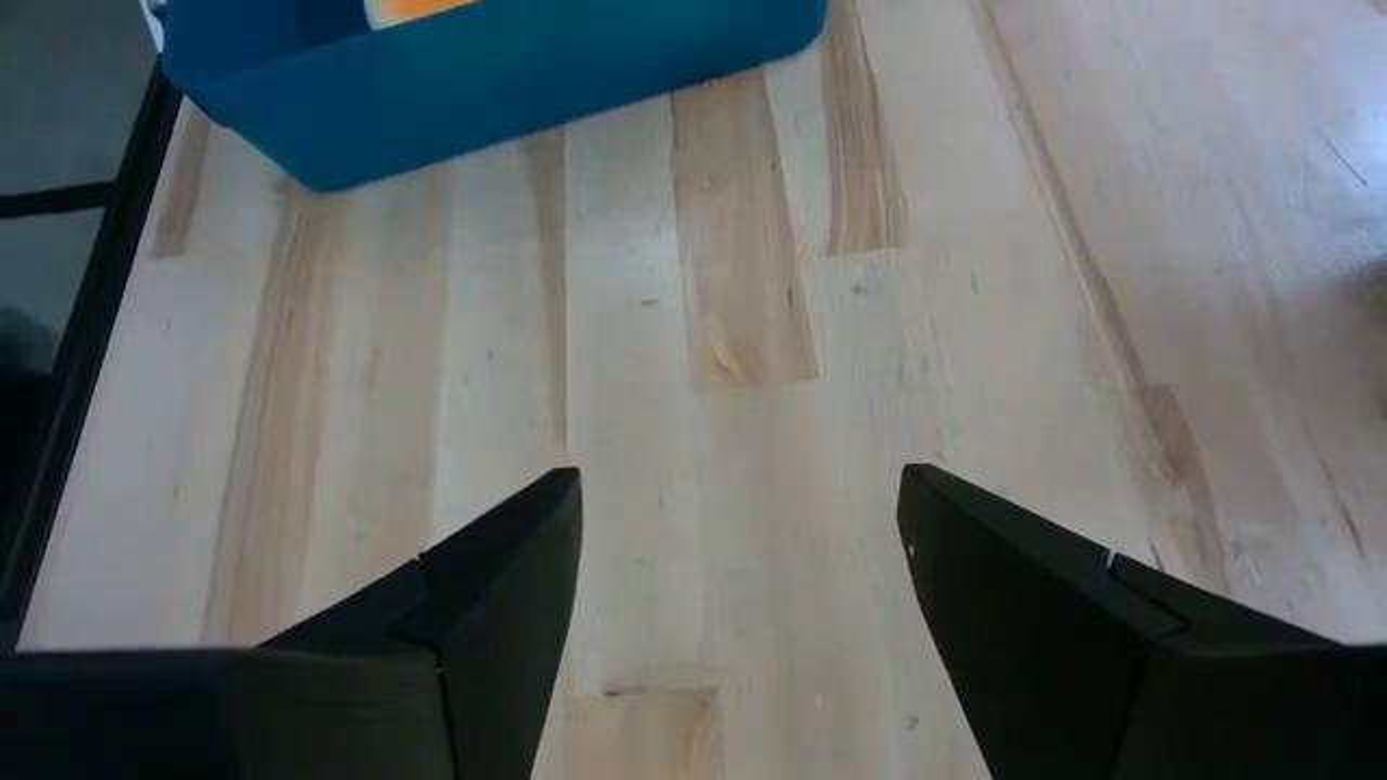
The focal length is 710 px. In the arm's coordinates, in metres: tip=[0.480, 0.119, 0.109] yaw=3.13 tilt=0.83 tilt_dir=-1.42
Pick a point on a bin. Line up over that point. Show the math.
Bin: at (480, 79)
Spot straight below the gripper: (792, 617)
Gap right in the picture ≈ -0.102 m
Gap up in the picture ≈ 0.188 m
Picture right, in the arm's axes = (cos(yaw), sin(yaw)) = (cos(3.13), sin(3.13)) = (-1.000, 0.012)
Picture up, in the arm's axes = (-sin(yaw), cos(yaw)) = (-0.012, -1.000)
Move = gap right · picture right + gap up · picture up = -0.102 · (-1.000, 0.012) + 0.188 · (-0.012, -1.000) = (0.100, -0.189) m
Target = tip + move = (0.480, 0.119) + (0.100, -0.189) = (0.580, -0.070) m
Distance to move = √(0.100² + (-0.189)²) = 0.214 m
Lined up to begin with (within 0.02 m)? 0.214 ≥ 0.02, so no
